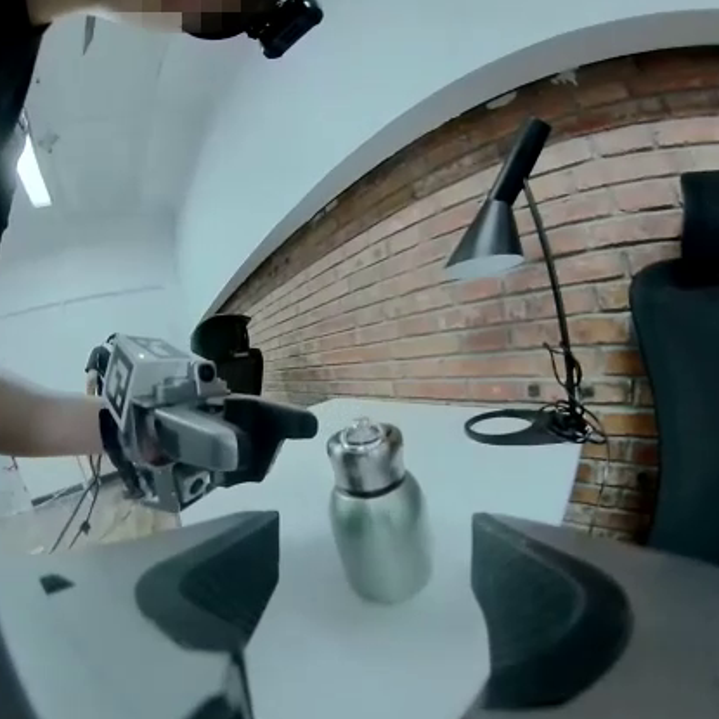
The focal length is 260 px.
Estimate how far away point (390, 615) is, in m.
0.162
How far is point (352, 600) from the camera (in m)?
0.182
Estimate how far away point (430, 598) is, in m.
0.171
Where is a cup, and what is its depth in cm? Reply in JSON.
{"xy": [376, 518], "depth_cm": 15.3}
